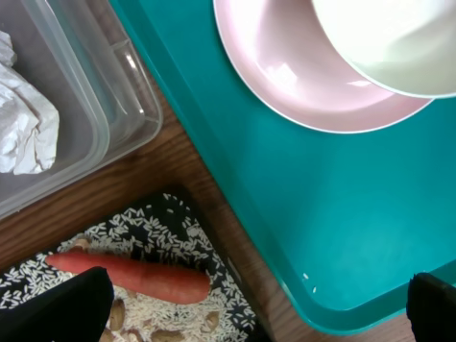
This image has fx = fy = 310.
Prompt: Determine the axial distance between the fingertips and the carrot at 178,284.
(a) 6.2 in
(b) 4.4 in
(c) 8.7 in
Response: b

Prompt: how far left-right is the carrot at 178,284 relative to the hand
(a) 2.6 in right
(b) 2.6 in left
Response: b

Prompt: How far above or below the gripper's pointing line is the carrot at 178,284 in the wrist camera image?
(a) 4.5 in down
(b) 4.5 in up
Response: a

